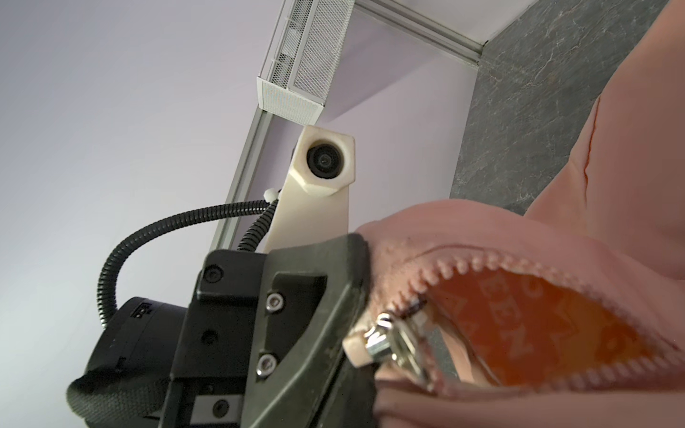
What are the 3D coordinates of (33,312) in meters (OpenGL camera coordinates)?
(-0.474, -0.139, -0.567)

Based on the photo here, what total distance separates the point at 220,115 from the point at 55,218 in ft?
0.967

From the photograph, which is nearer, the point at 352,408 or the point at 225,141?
the point at 352,408

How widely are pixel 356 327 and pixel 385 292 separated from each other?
0.012 meters

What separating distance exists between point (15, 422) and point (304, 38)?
69.1 centimetres

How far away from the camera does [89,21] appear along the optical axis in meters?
0.580

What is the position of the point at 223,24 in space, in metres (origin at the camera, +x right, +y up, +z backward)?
(-0.221, 0.335, -0.610)

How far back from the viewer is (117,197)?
58.4cm

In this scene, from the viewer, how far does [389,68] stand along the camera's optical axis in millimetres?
663

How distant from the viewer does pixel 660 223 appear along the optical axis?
0.198 meters

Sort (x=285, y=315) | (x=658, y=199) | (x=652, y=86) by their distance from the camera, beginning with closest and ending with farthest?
1. (x=285, y=315)
2. (x=658, y=199)
3. (x=652, y=86)

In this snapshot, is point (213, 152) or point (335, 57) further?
point (213, 152)

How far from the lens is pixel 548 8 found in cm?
44.2

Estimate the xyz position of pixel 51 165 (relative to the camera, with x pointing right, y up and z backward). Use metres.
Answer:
(-0.466, 0.077, -0.571)

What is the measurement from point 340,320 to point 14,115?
2.380 ft

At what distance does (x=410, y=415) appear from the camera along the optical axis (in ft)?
0.229

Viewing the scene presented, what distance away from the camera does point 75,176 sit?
57.6cm

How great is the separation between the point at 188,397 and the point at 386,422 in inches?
3.94

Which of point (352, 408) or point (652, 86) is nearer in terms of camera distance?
point (352, 408)

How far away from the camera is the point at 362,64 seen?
25.75 inches

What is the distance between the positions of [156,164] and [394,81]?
47.6cm

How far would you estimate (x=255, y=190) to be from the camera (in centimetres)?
60.9

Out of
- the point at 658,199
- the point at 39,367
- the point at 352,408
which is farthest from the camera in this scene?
the point at 39,367
